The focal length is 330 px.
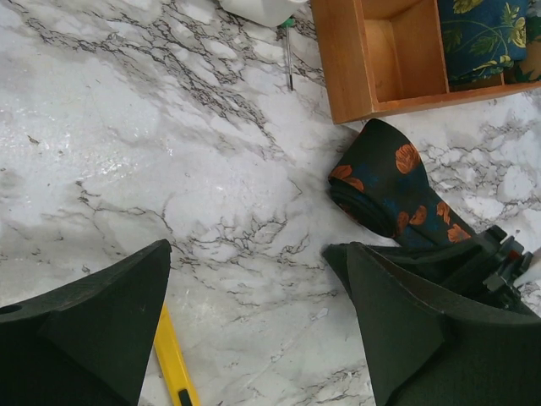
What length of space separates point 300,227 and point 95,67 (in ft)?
0.596

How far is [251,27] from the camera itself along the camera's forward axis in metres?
0.248

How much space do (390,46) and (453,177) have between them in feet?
0.509

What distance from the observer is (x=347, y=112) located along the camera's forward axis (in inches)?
10.47

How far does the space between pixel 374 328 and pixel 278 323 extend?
166 mm

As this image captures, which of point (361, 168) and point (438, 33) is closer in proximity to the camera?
point (361, 168)

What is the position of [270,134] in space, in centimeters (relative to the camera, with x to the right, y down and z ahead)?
(-0.3, -5.7, 25.8)

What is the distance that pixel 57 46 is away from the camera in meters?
0.193

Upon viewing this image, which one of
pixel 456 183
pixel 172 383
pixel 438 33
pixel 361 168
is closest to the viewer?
pixel 172 383

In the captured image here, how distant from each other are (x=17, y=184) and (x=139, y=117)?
7.9 cm

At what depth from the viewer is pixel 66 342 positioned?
7.4cm

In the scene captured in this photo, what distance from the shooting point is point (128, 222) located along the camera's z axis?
21.4 cm

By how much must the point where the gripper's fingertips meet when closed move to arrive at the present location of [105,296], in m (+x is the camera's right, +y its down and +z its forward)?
(-0.040, 0.006, -0.058)

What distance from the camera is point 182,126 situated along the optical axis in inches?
8.95

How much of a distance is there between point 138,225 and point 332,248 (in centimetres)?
15.1

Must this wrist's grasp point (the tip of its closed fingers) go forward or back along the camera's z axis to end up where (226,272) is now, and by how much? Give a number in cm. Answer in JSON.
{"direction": "forward", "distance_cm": 9.5}

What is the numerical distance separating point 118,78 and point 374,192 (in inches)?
7.57

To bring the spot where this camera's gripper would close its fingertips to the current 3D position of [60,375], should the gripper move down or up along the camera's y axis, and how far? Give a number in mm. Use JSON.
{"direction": "down", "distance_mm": 18}

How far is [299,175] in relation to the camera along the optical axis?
271 millimetres

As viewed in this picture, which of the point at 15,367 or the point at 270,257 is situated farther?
the point at 270,257

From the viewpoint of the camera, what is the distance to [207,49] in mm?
234

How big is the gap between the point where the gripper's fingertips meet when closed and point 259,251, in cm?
10.8

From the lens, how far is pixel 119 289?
0.326 feet

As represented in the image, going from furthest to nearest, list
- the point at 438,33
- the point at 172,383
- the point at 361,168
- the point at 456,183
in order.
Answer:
1. the point at 456,183
2. the point at 438,33
3. the point at 361,168
4. the point at 172,383

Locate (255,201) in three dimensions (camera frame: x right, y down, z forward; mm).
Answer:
(-13, -4, 254)

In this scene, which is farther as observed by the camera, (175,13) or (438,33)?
(438,33)

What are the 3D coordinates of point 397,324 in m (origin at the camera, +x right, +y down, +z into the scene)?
(0.034, 0.032, 0.091)
